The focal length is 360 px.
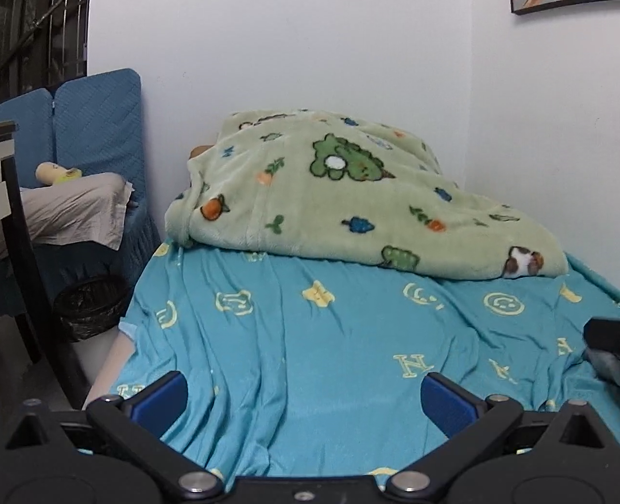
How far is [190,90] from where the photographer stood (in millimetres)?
1115

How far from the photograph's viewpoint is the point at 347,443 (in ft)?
0.96

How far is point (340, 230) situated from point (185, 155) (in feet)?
2.56

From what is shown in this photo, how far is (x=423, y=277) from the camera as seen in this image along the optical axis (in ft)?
2.10

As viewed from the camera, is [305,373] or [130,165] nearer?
[305,373]

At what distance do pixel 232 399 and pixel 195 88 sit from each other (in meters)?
1.10

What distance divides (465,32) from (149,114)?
122.5 cm

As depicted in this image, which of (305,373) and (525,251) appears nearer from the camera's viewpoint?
(305,373)

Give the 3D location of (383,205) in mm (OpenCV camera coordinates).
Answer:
(147, -95, 714)

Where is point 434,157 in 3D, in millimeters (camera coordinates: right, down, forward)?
(448, -351, 1225)

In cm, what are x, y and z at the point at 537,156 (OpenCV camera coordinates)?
(69.7, -31.3, 92.6)

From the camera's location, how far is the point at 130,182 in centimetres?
110.0

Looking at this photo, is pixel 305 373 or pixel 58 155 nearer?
pixel 305 373

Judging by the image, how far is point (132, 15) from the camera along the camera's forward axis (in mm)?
971

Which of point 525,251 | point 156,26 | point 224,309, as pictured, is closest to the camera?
point 224,309

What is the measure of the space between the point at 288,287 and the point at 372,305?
139 mm

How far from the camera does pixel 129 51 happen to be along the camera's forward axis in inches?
40.31

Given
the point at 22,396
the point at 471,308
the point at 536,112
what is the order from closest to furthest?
the point at 471,308
the point at 22,396
the point at 536,112

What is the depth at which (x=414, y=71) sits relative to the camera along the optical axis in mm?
1185

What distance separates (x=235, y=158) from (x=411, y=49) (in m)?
0.83

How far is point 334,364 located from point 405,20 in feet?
4.14

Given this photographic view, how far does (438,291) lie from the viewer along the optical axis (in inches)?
23.29

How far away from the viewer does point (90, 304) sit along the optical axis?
32.65 inches
